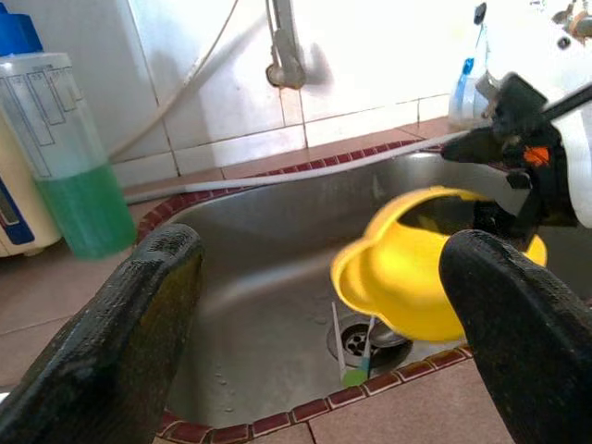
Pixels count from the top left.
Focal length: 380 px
What depth does the camera see point (491, 276) at? Reply in plain English.
That's 78 mm.
Which one is less deep in the scene, point (276, 183) or the small utensil located at (354, 373)? Reply in plain English.
The closer one is the small utensil located at (354, 373).
Estimate depth: the drain located at (360, 340). Reply in plain English.
Around 414 mm.
Give me the range from the camera to point (5, 180). Reply in plain English.
300 mm from the camera.
Depth reading at point (297, 330)? Reply in plain English.
Approximately 445 mm.
Point (277, 396) closer than point (161, 55)?
yes
In this picture, how far from the camera is point (215, 72)? Reply in plain English.
About 482 mm from the camera.
Compute the norm of the vector from the drain located at (360, 340) to the small utensil located at (354, 373). Reply in plain English.
About 42 mm apart.
